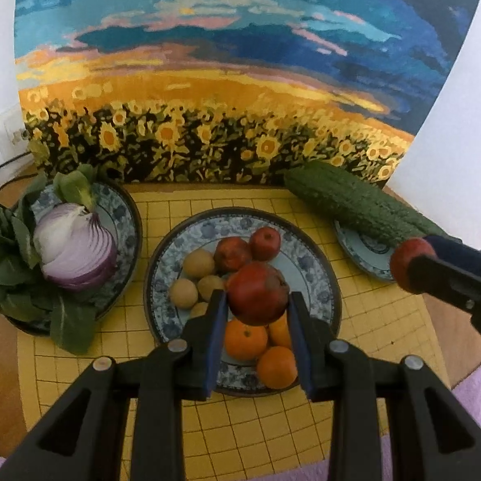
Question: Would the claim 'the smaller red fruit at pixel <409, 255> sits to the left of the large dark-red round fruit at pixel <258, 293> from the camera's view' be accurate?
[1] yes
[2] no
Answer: [2] no

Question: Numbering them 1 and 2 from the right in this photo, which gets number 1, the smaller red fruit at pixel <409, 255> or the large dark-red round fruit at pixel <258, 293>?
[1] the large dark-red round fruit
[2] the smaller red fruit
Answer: [2] the smaller red fruit

